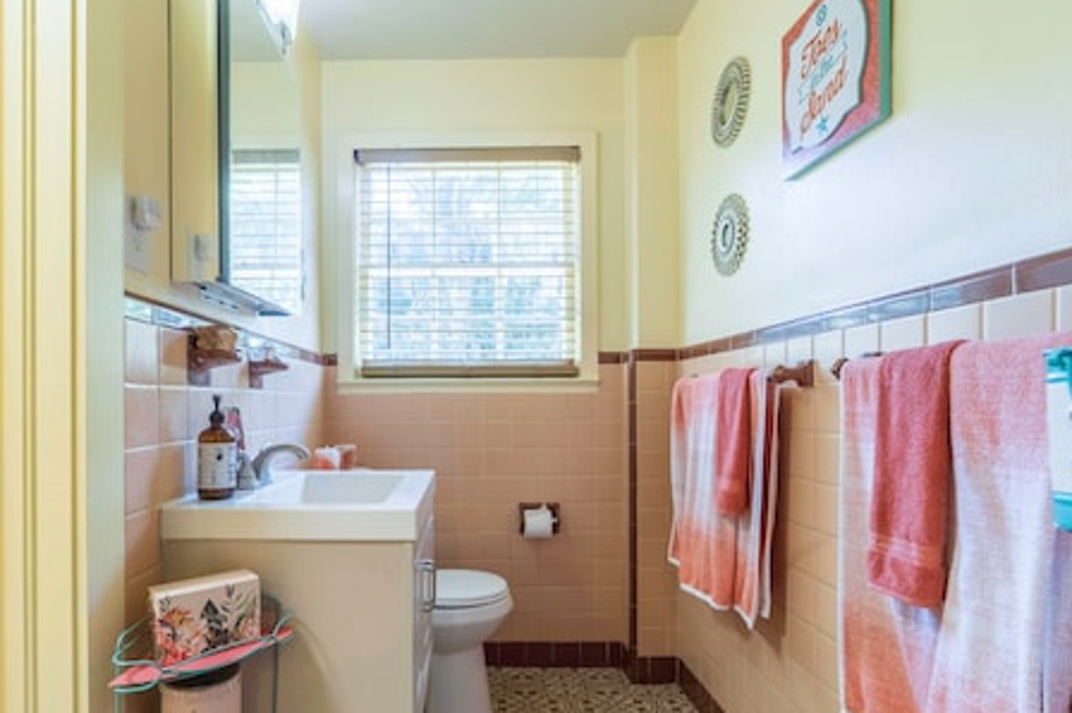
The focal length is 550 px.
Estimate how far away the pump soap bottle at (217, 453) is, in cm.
107.9
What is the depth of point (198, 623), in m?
0.862
